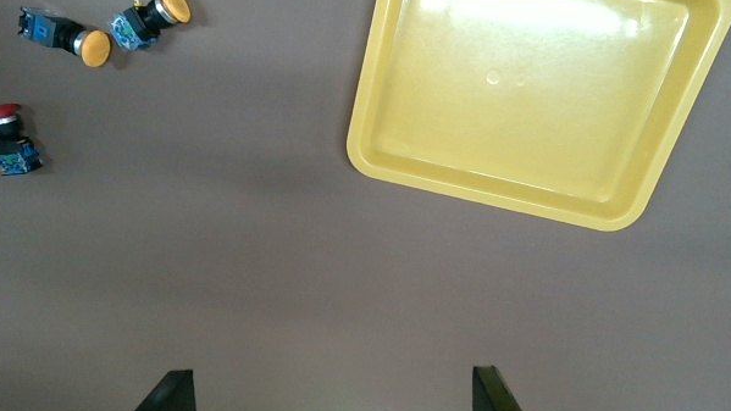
how much to move the arm left or right and up or down so it lines up with the yellow tray at (537, 62)
(a) 193 millimetres to the left, 168 millimetres down
(b) 193 millimetres to the right, 168 millimetres down
(c) 193 millimetres to the left, 168 millimetres up
(d) 193 millimetres to the right, 168 millimetres up
d
How far must the jaws travel forward to reach the level of the yellow tray at (537, 62)?
(a) 1374 millimetres
(b) 2743 millimetres
(c) 345 millimetres
(d) 689 millimetres
c
